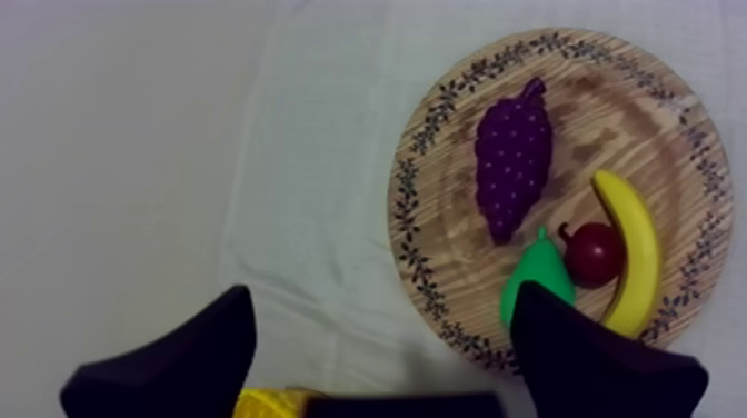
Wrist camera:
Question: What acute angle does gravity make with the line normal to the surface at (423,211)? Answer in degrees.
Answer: 8

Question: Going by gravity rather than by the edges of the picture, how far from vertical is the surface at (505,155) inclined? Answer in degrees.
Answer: 80

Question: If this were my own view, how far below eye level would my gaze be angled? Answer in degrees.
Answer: 60

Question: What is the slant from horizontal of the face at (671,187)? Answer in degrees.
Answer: 14

